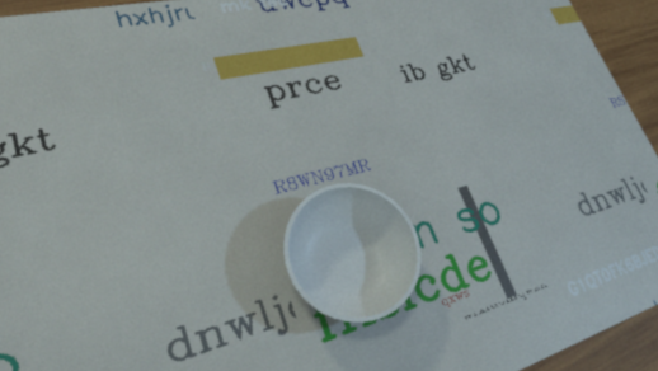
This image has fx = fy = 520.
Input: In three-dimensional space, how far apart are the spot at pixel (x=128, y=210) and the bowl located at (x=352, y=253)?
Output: Roughly 16.1 centimetres.
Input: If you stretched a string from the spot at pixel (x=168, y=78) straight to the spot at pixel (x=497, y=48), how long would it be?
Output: Roughly 31.2 centimetres.
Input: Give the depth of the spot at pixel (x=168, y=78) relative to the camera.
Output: Roughly 41.4 centimetres.
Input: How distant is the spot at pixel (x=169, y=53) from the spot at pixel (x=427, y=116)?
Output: Roughly 22.1 centimetres.
